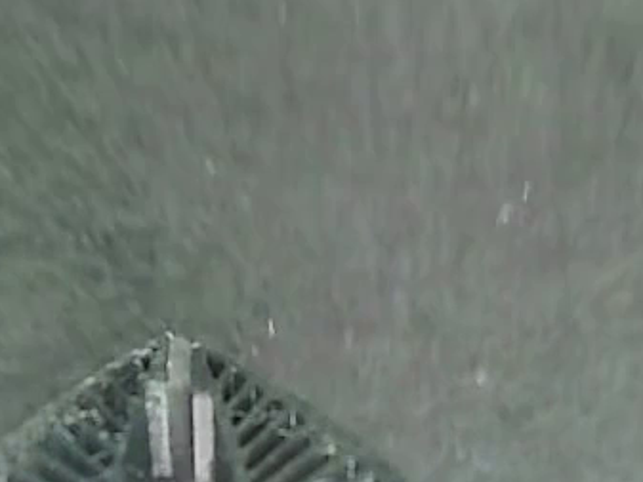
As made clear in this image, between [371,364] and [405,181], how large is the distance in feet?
0.095

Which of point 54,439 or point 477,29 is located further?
point 477,29

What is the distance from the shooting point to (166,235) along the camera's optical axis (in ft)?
0.421

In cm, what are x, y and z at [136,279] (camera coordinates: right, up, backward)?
(-2.8, -0.6, -12.9)

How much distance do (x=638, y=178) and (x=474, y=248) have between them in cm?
2.7

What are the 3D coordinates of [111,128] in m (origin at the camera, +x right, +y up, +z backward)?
(-0.031, 0.017, -0.124)

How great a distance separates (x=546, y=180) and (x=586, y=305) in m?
0.021

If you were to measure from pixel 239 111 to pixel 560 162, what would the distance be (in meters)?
0.049

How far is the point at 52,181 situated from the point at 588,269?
0.271 feet

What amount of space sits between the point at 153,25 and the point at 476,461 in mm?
84

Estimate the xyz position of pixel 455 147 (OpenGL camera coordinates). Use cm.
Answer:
(2.0, 1.4, -13.2)

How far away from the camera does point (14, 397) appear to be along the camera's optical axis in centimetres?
12.9

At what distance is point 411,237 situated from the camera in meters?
0.134

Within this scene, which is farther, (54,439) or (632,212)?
(632,212)

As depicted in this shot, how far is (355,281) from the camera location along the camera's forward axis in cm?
13.4

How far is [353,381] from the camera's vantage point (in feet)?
0.449

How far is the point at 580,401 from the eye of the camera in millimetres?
143

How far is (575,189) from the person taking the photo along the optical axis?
0.136m

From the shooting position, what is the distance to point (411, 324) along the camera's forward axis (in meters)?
0.137

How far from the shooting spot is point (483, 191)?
13.4 centimetres
